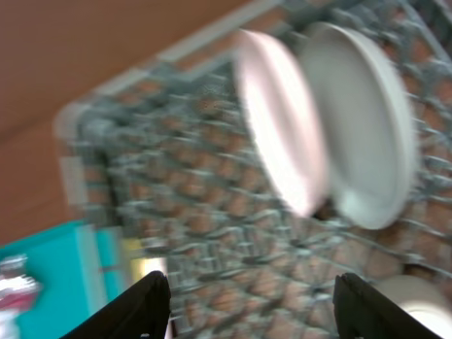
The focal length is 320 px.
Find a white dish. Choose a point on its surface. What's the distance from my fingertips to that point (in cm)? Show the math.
Where the fingertips would meet: at (250, 289), depth ≈ 9.5 cm
White dish: at (354, 79), depth ≈ 26.6 cm
Ahead = object depth - fingertip depth = 26.6 - 9.5 = 17.1 cm
Right of the fingertips ≈ 8.8 cm
Down from the fingertips ≈ -11.5 cm
Total distance = √(ahead² + right² + down²) = √(17.1² + 8.8² + (-11.5)²) = 22.4 cm
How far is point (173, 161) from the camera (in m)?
0.460
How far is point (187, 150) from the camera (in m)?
0.458
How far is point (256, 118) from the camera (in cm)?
38.1
